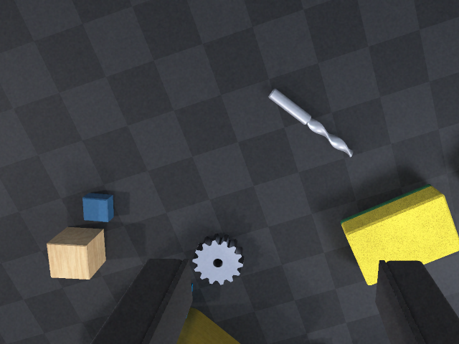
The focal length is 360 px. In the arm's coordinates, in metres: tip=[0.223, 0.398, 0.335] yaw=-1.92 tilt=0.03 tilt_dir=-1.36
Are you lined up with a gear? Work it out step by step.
Gear: at (221, 265)
Going straight down, the gripper lands at: (277, 133)
Gap right in the picture ≈ -0.062 m
Gap up in the picture ≈ -0.145 m
Picture right, in the arm's axes = (cos(yaw), sin(yaw)) = (cos(-1.92), sin(-1.92)) = (-0.342, -0.940)
Picture up, in the arm's axes = (-sin(yaw), cos(yaw)) = (0.940, -0.342)
Move = gap right * picture right + gap up * picture up = -0.062 * (-0.342, -0.940) + (-0.145) * (0.940, -0.342) = (-0.115, 0.108) m
Goal = tip + move = (0.223, 0.398) + (-0.115, 0.108) = (0.108, 0.506) m
Length of the move = sqrt((-0.115)^2 + 0.108^2) = 0.158 m
Lined up (within 0.02 m)? 0.158 >= 0.02, so no
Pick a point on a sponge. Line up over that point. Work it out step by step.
Sponge: at (402, 231)
Going straight down, the gripper lands at: (277, 133)
Gap right in the picture ≈ 0.127 m
Gap up in the picture ≈ -0.095 m
Picture right, in the arm's axes = (cos(yaw), sin(yaw)) = (cos(-1.92), sin(-1.92)) = (-0.342, -0.940)
Picture up, in the arm's axes = (-sin(yaw), cos(yaw)) = (0.940, -0.342)
Move = gap right * picture right + gap up * picture up = 0.127 * (-0.342, -0.940) + (-0.095) * (0.940, -0.342) = (-0.133, -0.087) m
Goal = tip + move = (0.223, 0.398) + (-0.133, -0.087) = (0.090, 0.311) m
Length of the move = sqrt((-0.133)^2 + (-0.087)^2) = 0.159 m
Lined up before moving (within 0.02 m)? 0.159 >= 0.02, so no
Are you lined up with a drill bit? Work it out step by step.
Drill bit: at (308, 120)
Going straight down, the gripper lands at: (277, 133)
Gap right in the picture ≈ 0.030 m
Gap up in the picture ≈ 0.015 m
Picture right, in the arm's axes = (cos(yaw), sin(yaw)) = (cos(-1.92), sin(-1.92)) = (-0.342, -0.940)
Picture up, in the arm's axes = (-sin(yaw), cos(yaw)) = (0.940, -0.342)
Move = gap right * picture right + gap up * picture up = 0.030 * (-0.342, -0.940) + 0.015 * (0.940, -0.342) = (0.004, -0.033) m
Goal = tip + move = (0.223, 0.398) + (0.004, -0.033) = (0.227, 0.365) m
Length of the move = sqrt(0.004^2 + (-0.033)^2) = 0.033 m
Lined up (within 0.02 m)? 0.033 >= 0.02, so no
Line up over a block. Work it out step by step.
Block: at (98, 207)
Going straight down, the gripper lands at: (277, 133)
Gap right in the picture ≈ -0.189 m
Gap up in the picture ≈ -0.075 m
Picture right, in the arm's axes = (cos(yaw), sin(yaw)) = (cos(-1.92), sin(-1.92)) = (-0.342, -0.940)
Picture up, in the arm's axes = (-sin(yaw), cos(yaw)) = (0.940, -0.342)
Move = gap right * picture right + gap up * picture up = -0.189 * (-0.342, -0.940) + (-0.075) * (0.940, -0.342) = (-0.006, 0.203) m
Goal = tip + move = (0.223, 0.398) + (-0.006, 0.203) = (0.217, 0.601) m
Length of the move = sqrt((-0.006)^2 + 0.203^2) = 0.203 m
Lined up before moving (within 0.02 m)? 0.203 >= 0.02, so no
